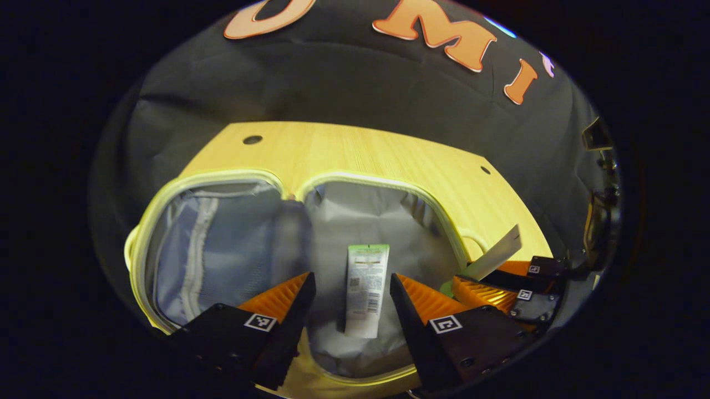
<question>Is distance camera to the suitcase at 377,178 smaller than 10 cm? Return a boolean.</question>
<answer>false</answer>
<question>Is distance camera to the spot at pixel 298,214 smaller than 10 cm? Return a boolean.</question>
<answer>false</answer>
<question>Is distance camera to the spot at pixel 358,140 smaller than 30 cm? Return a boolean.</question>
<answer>false</answer>
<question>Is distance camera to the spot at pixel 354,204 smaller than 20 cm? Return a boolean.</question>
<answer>false</answer>
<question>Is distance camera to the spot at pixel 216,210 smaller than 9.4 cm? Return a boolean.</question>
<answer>false</answer>
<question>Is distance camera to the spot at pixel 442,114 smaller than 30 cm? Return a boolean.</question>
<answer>false</answer>
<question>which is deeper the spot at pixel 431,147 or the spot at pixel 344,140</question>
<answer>the spot at pixel 431,147</answer>
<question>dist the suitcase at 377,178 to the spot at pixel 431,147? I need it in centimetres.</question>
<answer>45.1 cm</answer>
